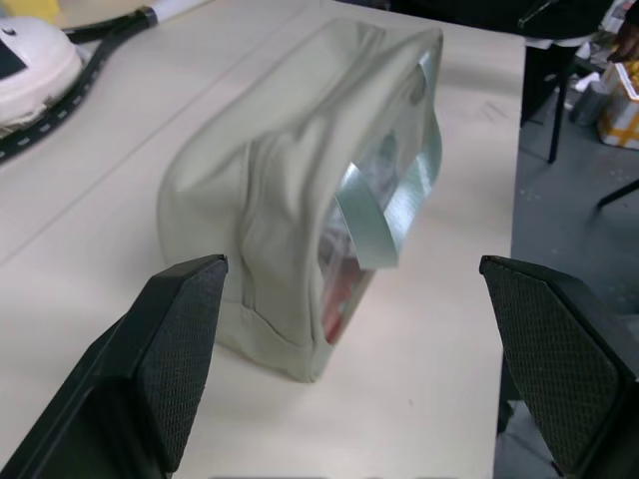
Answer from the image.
Prompt: What's the z-distance of point (124, 30) from the camera (mm)?
Response: 560

Prompt: Which is further into the scene, point (9, 34) or point (289, 456)?
Response: point (9, 34)

Prompt: Is it more than 130 mm from the camera to point (348, 186)? Return a boolean.
Response: true

Prompt: Point (351, 435) or point (433, 148): which one is farther away from the camera?
Response: point (433, 148)

